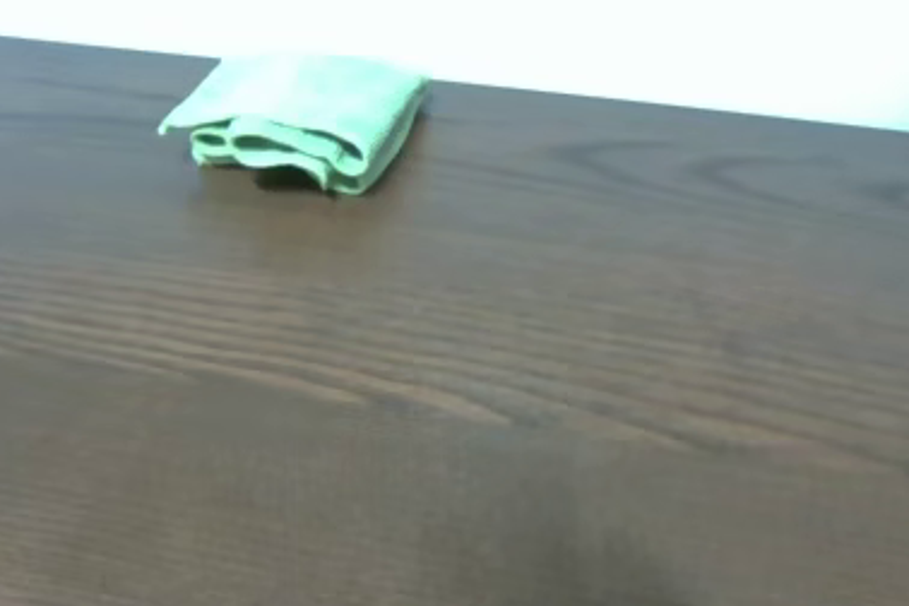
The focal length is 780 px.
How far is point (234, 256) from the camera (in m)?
0.403
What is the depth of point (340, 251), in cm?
41.2
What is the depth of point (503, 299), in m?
0.386
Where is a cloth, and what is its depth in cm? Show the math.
Position in the image: (311, 114)
Endpoints: (194, 92), (405, 137)
Size in the image = sqrt((405 - 194)^2 + (137 - 92)^2) = 216 px
Physical size: about 12.9 cm
Distance from the camera = focal length * physical size / size in the image = 780 * 12.9 / 216 = 46.6 cm
